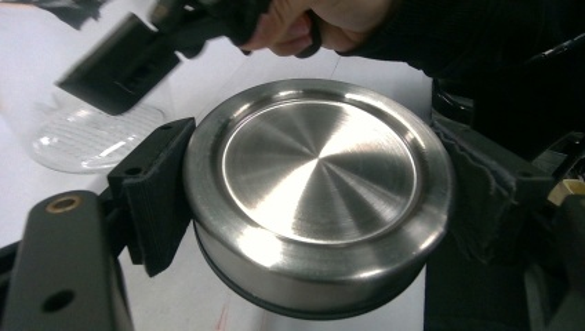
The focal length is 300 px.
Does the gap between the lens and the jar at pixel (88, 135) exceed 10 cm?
yep
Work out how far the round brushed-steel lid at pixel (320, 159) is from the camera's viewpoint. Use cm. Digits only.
8.7
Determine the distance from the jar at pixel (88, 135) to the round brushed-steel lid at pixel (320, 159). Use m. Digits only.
0.221
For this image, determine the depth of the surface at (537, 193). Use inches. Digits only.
2.8
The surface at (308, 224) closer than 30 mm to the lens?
nope
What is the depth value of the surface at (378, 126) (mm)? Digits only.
95
